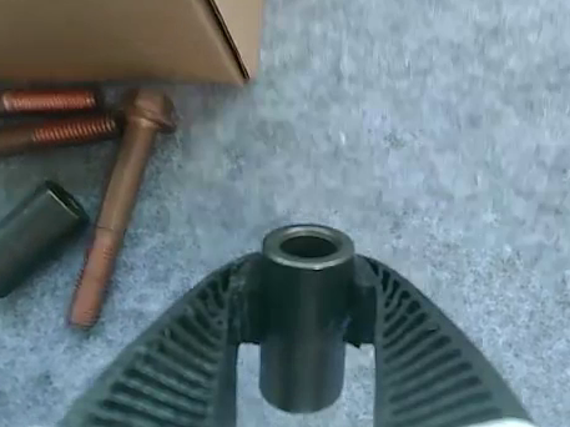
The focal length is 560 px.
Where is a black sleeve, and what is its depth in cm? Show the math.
Location: (302, 307)
Edges: (308, 225), (308, 412)
Size in the image = 412 - 225 = 187 px
Physical size ≈ 3.8 cm
Depth = focal length × physical size / size in the image = 560 × 3.8 / 187 = 11.4 cm
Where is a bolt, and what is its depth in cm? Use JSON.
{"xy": [114, 200], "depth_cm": 17.3}
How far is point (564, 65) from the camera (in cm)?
18.7
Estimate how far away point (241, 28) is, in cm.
17.4
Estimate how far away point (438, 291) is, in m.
0.167
